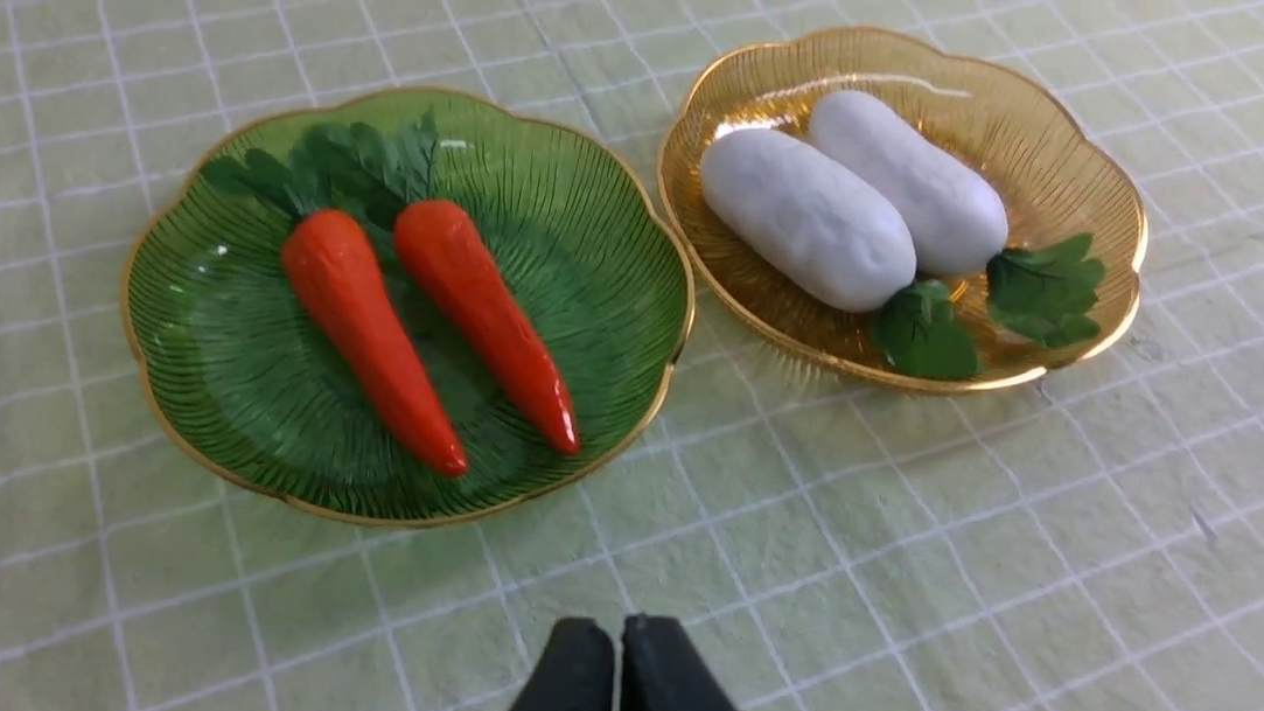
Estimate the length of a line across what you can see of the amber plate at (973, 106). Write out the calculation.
Physical span ≈ 24.8 cm
Edge pixels: (665, 138), (1139, 290)
Span in the image = sqrt((1139 - 665)^2 + (290 - 138)^2) = 498 px
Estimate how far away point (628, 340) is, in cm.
50.3
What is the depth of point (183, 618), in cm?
41.9
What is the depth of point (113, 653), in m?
0.41
